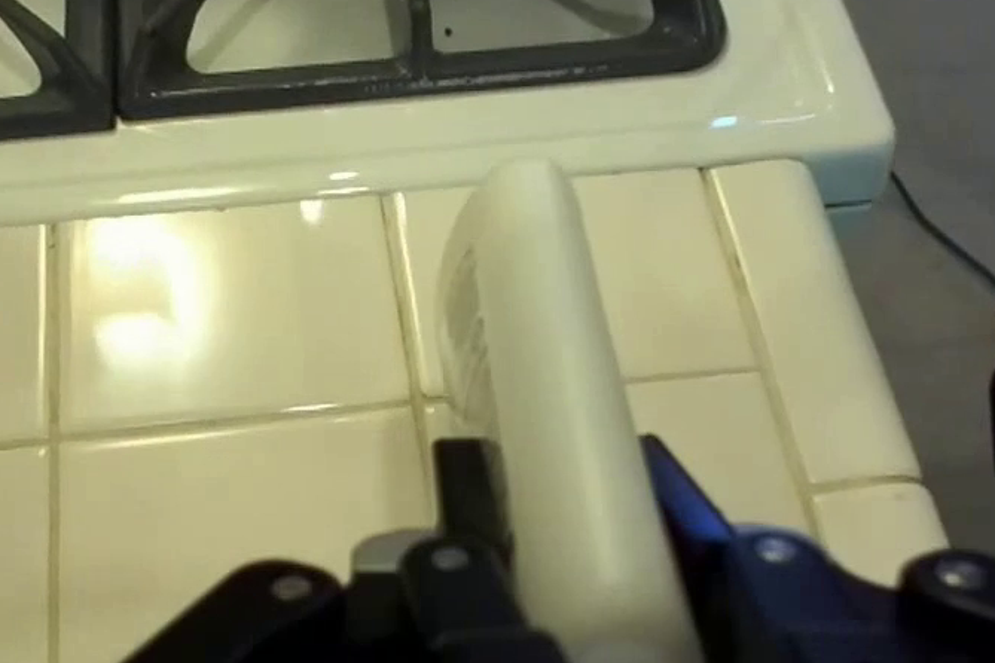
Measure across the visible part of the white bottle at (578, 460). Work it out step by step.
Actual size ≈ 2.0 cm
Edges: (501, 482), (640, 444)
Size in the image = √((640 - 501)² + (482 - 444)²) = 144 px
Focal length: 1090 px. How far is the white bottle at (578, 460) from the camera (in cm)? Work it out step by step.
Depth = focal length · actual size / size in the image = 1090 · 2.0 / 144 = 15.1 cm
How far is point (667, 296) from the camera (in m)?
0.360
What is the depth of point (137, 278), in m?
0.365
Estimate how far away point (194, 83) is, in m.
0.407
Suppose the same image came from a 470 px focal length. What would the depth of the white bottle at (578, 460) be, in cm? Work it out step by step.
Depth = focal length · actual size / size in the image = 470 · 2.0 / 144 = 6.5 cm
